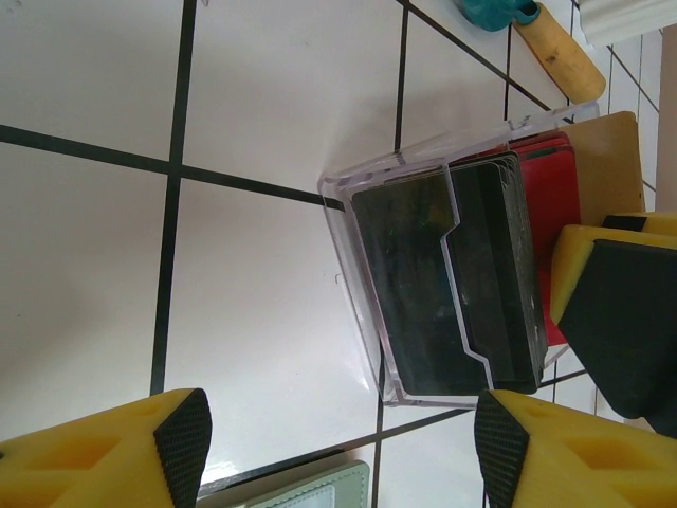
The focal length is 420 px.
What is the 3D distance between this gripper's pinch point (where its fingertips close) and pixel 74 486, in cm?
5.3

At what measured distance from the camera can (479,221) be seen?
144mm

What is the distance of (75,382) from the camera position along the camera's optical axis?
109 mm

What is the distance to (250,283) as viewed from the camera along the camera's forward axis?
0.143 meters

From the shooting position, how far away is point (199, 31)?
0.129m

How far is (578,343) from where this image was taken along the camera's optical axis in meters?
0.146

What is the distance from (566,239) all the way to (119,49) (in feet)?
0.532

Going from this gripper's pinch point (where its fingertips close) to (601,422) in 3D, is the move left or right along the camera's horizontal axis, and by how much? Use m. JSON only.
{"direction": "right", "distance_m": 0.045}

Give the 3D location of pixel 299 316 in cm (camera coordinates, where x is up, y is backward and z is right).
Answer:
(-2.3, -15.8, -1.4)

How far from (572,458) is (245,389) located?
0.106 meters

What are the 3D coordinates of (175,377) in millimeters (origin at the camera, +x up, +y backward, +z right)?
(-37, -127, -49)

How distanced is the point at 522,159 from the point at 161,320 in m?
0.142

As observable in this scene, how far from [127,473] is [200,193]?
8.8 cm

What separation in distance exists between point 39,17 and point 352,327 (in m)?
0.140

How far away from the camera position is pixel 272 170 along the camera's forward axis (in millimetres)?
148

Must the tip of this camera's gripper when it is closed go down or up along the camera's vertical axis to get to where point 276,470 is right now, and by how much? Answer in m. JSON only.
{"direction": "down", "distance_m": 0.044}

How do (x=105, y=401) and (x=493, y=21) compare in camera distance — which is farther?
(x=493, y=21)

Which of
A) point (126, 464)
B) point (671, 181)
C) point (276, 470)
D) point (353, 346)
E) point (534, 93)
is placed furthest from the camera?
point (671, 181)

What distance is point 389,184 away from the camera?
155mm

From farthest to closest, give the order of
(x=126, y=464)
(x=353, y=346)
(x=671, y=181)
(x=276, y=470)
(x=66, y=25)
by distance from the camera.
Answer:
(x=671, y=181), (x=353, y=346), (x=276, y=470), (x=66, y=25), (x=126, y=464)

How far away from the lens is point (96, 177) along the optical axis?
112 millimetres

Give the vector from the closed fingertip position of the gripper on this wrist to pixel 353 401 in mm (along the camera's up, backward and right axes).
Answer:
(-27, -83, 6)

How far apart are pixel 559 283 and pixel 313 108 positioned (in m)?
0.113

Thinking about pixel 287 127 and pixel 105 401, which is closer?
pixel 105 401

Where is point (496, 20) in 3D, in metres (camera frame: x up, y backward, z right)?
(0.133, -0.233, 0.090)

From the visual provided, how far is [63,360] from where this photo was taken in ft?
0.352

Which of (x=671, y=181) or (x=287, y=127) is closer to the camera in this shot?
(x=287, y=127)
